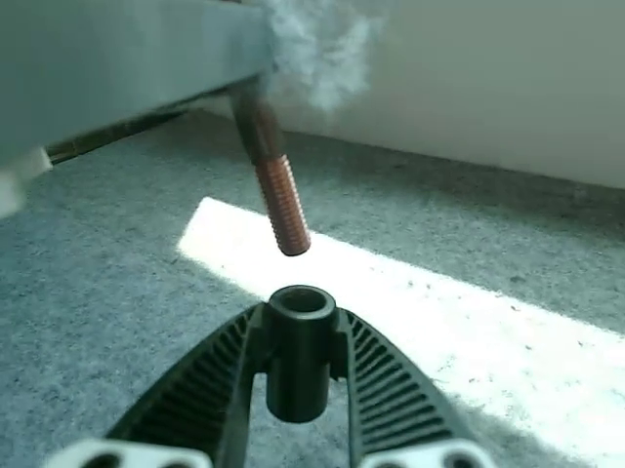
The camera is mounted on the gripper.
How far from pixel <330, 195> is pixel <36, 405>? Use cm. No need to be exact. 30 cm
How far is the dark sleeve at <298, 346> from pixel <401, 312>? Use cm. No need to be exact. 20 cm
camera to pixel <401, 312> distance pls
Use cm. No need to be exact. 30 cm
